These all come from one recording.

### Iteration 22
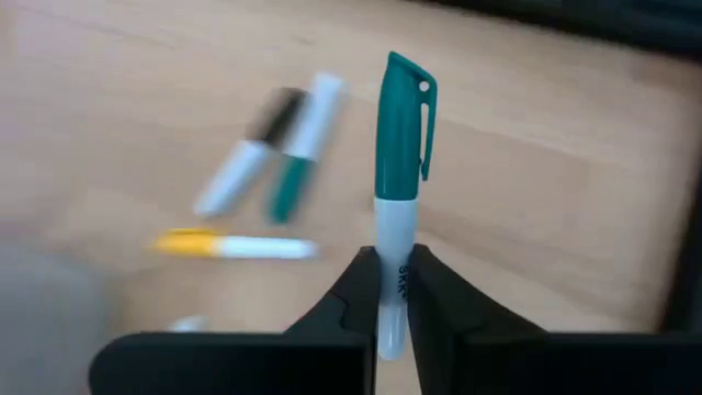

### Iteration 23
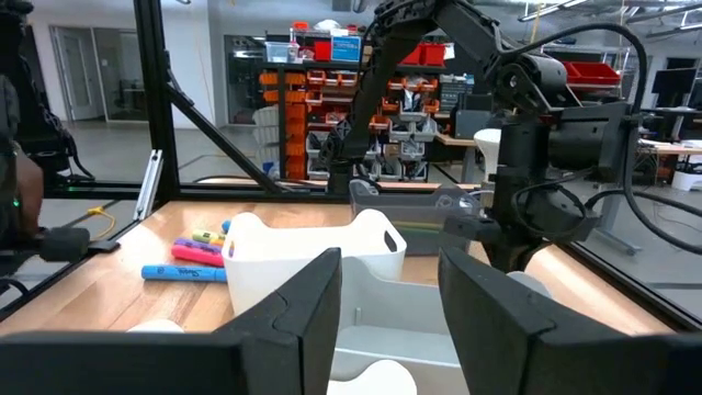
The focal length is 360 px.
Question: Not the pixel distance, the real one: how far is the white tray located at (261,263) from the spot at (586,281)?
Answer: Roughly 17.1 inches

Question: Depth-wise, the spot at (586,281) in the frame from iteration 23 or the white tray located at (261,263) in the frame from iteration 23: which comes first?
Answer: The white tray located at (261,263) in the frame from iteration 23

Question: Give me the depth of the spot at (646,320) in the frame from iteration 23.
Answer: Roughly 15.8 inches

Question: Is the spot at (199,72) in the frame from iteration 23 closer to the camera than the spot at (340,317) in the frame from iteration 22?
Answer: No

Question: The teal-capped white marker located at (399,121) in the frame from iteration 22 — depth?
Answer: Roughly 3.6 inches

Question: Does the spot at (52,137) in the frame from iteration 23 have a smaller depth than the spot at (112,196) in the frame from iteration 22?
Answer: No

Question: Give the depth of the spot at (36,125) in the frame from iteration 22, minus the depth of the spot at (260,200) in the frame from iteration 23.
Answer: -20.2 inches

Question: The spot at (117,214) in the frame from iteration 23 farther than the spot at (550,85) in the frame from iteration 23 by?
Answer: Roughly 11.6 inches

